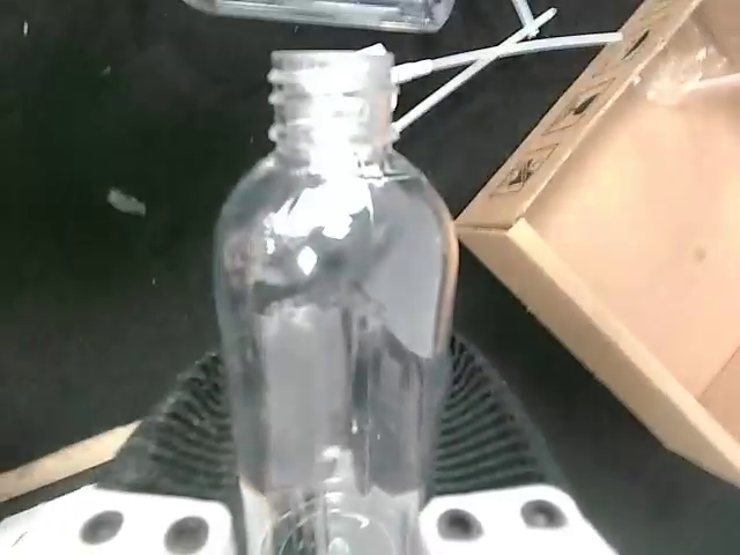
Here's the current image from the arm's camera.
1. What's the depth to the cardboard box located at [556, 138]? Roughly is fine.
19 cm.
2. How far apart, point to point, are point [168, 289] and the cardboard box located at [556, 138]? Roughly is fine.
15 cm.
3. Camera distance of point [168, 289]? Roughly is fine.
20 cm.
4. How far is point [74, 163] from where the picture was taken? Roughly is fine.
19 cm.
5. Tell me the distance between point [689, 319] and point [81, 377]. Roughly is fine.
26 cm.
6. Let me know the depth of point [689, 319]. Roughly is fine.
24 cm.
7. please estimate depth for point [81, 377]
Roughly is fine.
19 cm.
8. Estimate the distance that separates point [44, 20] and point [508, 480]. Roughly is fine.
21 cm.
